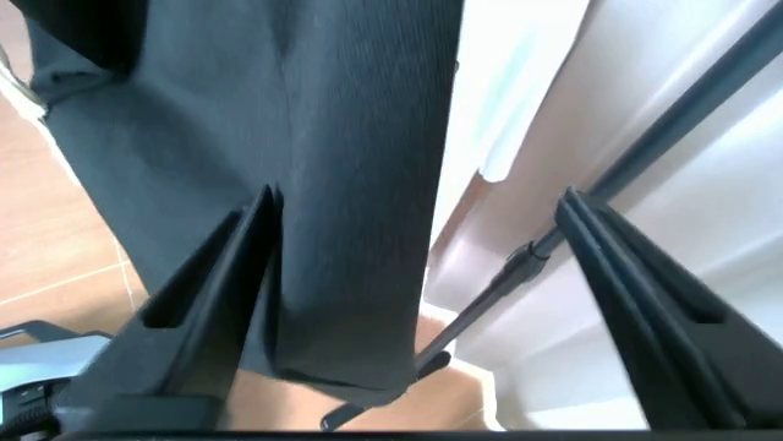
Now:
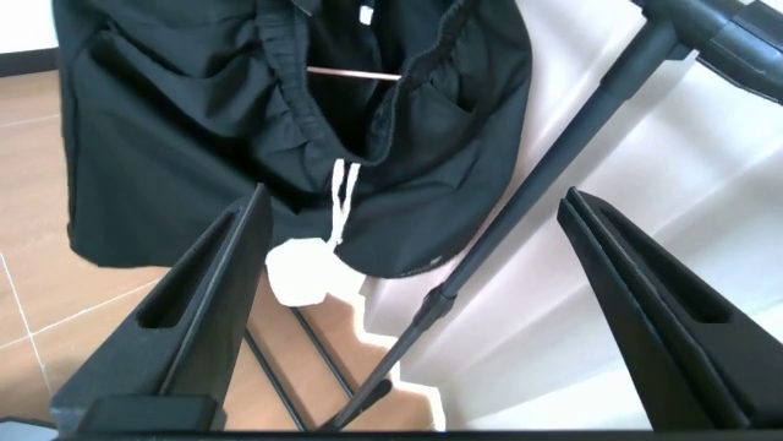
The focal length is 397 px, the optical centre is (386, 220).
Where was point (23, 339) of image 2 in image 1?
[115, 267]
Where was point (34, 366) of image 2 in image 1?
[124, 292]
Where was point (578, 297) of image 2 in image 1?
hidden
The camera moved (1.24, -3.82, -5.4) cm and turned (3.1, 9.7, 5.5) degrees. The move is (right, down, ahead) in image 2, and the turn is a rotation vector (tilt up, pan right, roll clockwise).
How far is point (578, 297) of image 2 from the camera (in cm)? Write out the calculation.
Match in image 1: hidden, so can't triangulate
Estimated depth: about 70.2 cm
